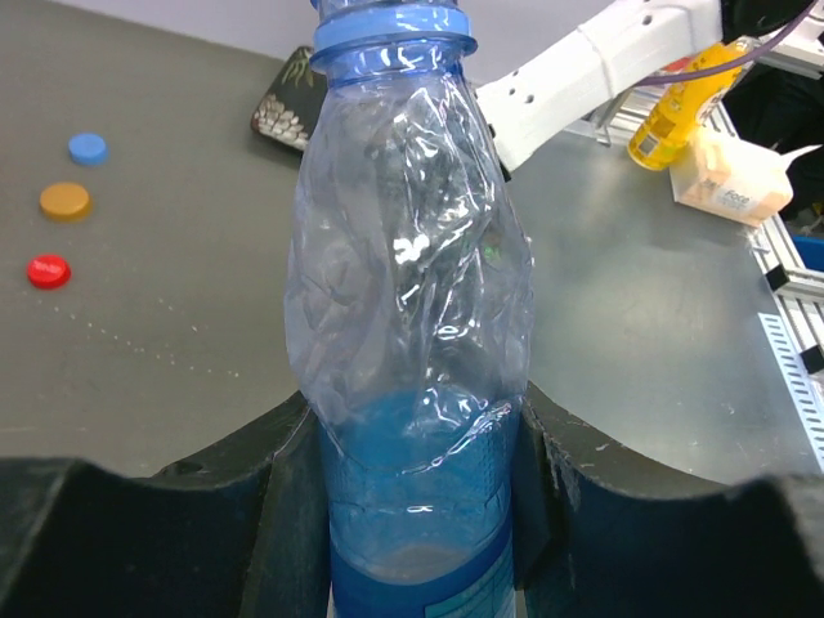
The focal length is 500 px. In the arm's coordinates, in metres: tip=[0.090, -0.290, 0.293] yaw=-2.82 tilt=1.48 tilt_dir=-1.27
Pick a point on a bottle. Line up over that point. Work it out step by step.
Bottle: pixel (407, 305)
Where the gripper would land: (421, 374)
Error right in the image ≈ -0.016 m
Error up in the image ≈ -0.020 m, ignoring height (the point only appears above the landing spot because of the viewpoint)
Image right, in the arm's axes = (cos(yaw), sin(yaw)) = (cos(-2.82), sin(-2.82)) = (-0.949, -0.316)
Image up, in the arm's axes = (-sin(yaw), cos(yaw)) = (0.316, -0.949)
Move = error right × image right + error up × image up = -0.016 × (-0.949, -0.316) + (-0.020) × (0.316, -0.949) = (0.009, 0.024) m
New position = tip + move = (0.090, -0.290) + (0.009, 0.024) = (0.099, -0.266) m
Length of the move = √(0.009² + 0.024²) = 0.026 m
Already lined up (within 0.02 m)? 0.026 ≥ 0.02, so no
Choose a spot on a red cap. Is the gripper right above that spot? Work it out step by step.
Red cap: pixel (49, 271)
Where the gripper would land: (421, 374)
Error right in the image ≈ -0.261 m
Error up in the image ≈ 0.193 m
Image right, in the arm's axes = (cos(yaw), sin(yaw)) = (cos(-2.82), sin(-2.82)) = (-0.949, -0.316)
Image up, in the arm's axes = (-sin(yaw), cos(yaw)) = (0.316, -0.949)
Move = error right × image right + error up × image up = -0.261 × (-0.949, -0.316) + 0.193 × (0.316, -0.949) = (0.309, -0.101) m
New position = tip + move = (0.090, -0.290) + (0.309, -0.101) = (0.399, -0.391) m
Length of the move = √(0.309² + (-0.101)²) = 0.325 m
Lined up (within 0.02 m)? 0.325 ≥ 0.02, so no
